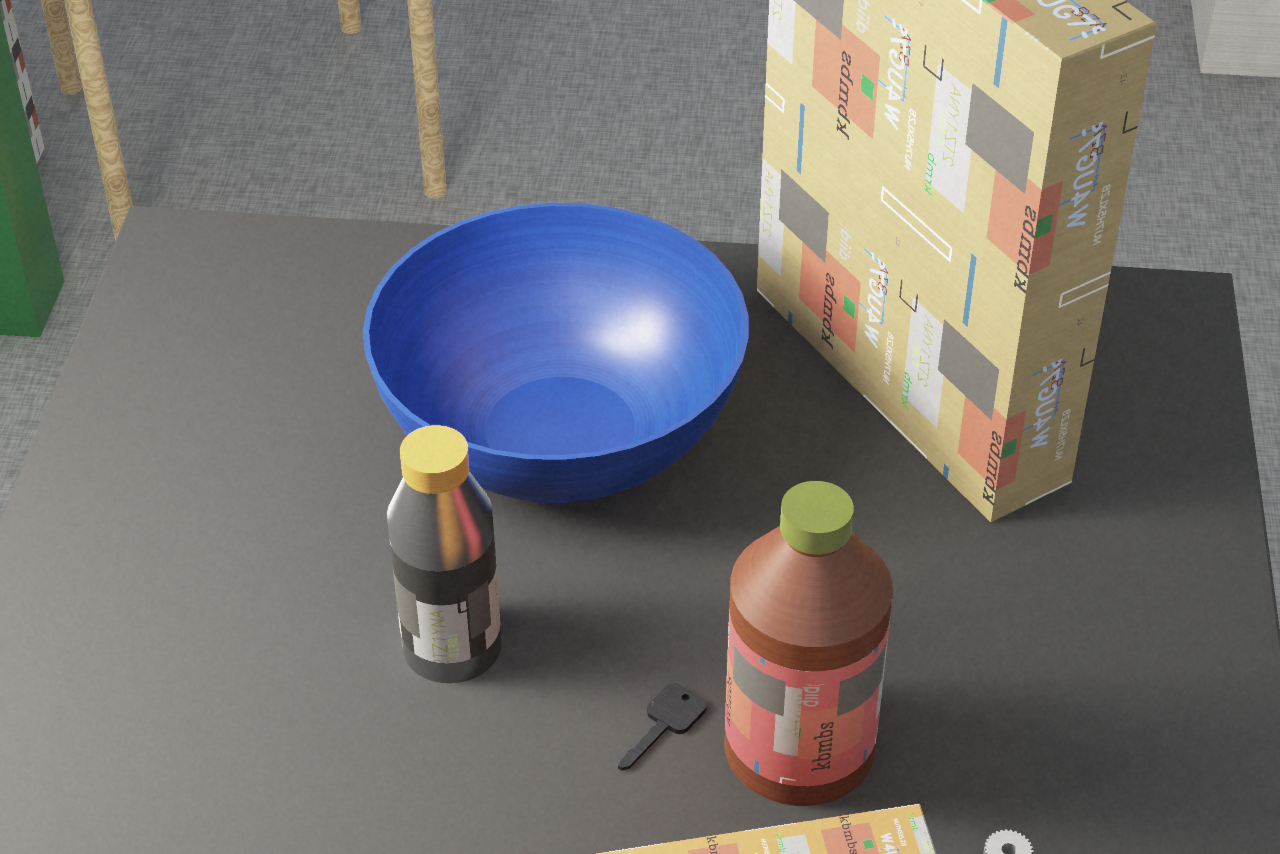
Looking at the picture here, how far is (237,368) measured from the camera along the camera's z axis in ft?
4.066

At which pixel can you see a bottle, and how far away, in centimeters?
(444,560), 102.0 centimeters

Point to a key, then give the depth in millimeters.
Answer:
(667, 718), 1061 millimeters

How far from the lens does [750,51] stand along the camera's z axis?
3.025 m

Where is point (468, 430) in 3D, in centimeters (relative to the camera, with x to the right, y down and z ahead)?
(-9.0, 0.2, 119.4)

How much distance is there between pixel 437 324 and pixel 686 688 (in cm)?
25.8

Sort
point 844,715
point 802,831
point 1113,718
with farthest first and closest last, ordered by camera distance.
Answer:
point 1113,718 > point 844,715 > point 802,831

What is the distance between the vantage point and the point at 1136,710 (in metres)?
1.068

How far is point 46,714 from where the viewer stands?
106.8 cm

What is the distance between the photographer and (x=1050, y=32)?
3.183 ft

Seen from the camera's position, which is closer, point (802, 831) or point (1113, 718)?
point (802, 831)

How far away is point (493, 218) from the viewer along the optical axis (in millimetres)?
1212

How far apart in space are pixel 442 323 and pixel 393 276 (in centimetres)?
4.7

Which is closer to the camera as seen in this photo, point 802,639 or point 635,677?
point 802,639

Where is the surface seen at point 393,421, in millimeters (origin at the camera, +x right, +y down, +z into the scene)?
(-132, -3, 1209)

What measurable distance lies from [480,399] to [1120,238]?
1.684m

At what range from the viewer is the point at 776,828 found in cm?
91.5

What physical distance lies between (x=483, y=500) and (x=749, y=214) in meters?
1.788

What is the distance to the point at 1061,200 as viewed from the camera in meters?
1.017
